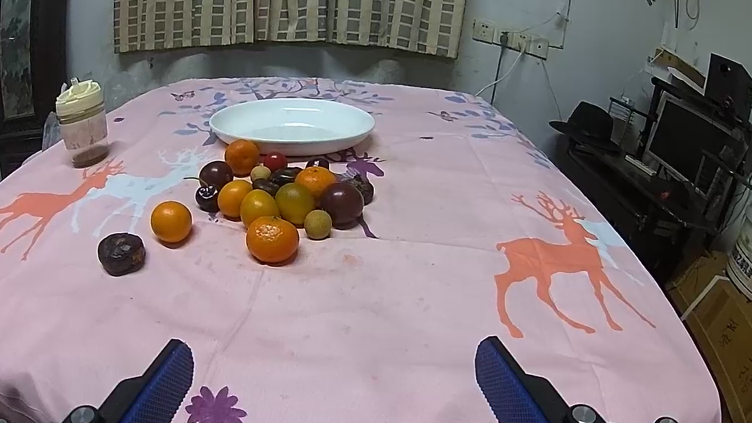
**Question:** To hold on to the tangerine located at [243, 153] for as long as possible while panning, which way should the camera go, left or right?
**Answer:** left

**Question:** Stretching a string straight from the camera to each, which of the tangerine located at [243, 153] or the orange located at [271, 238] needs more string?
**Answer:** the tangerine

